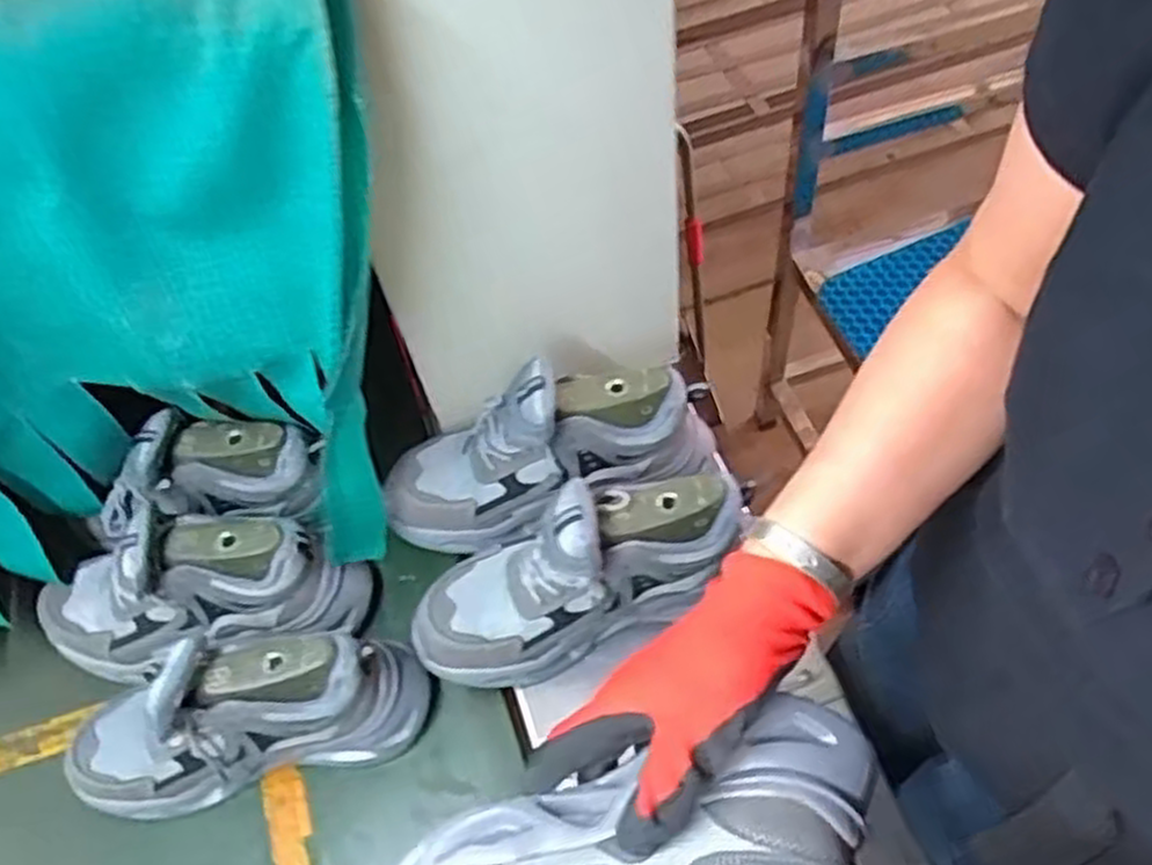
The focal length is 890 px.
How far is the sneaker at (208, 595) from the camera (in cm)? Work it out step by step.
Opposite edges: (46, 638), (372, 564)
True span across the line of sight ≈ 28.1 cm
Span in pixels = √((372 − 46)² + (638 − 564)²) = 334 px
Depth = focal length × true span / span in pixels = 890 × 28.1 / 334 = 74.9 cm
